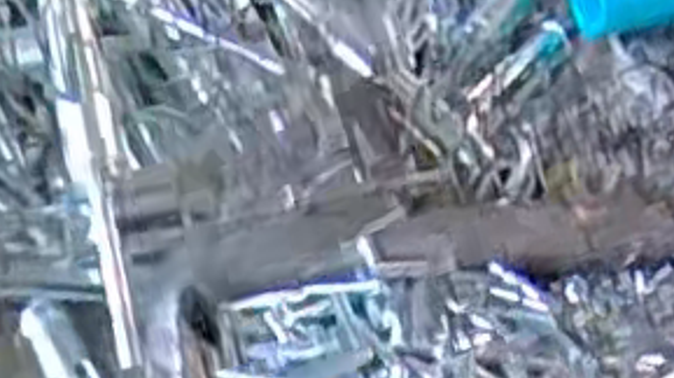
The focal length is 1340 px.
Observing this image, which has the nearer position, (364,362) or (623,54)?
(364,362)

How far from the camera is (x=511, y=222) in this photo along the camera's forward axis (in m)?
0.440

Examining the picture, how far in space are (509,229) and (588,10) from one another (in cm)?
12.7

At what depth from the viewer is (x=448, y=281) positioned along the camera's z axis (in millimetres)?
408

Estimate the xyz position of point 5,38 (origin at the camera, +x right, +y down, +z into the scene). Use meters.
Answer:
(-0.106, -0.048, 0.435)

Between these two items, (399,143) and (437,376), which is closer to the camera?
(437,376)

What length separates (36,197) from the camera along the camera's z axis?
0.419 meters

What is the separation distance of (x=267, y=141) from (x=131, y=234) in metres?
0.067

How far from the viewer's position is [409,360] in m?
0.379

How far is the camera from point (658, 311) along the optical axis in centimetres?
41.8

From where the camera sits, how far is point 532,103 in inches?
19.97

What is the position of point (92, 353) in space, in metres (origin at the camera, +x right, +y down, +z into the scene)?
(-0.072, 0.048, 0.395)

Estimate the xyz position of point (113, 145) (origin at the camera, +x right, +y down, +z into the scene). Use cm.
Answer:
(-6.8, -1.3, 40.9)

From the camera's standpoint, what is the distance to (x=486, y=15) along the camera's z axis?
1.736 feet

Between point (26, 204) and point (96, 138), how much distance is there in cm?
3.1

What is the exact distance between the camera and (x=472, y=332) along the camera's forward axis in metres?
0.393

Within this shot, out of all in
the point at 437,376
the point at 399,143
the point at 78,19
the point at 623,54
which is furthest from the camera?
the point at 623,54

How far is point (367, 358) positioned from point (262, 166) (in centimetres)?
8.7

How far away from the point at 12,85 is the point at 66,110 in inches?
1.29

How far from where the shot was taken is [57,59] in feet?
1.366

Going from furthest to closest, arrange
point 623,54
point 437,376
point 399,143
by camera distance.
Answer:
point 623,54
point 399,143
point 437,376

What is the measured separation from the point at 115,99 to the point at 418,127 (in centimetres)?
11.6

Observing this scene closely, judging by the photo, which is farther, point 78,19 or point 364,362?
point 78,19
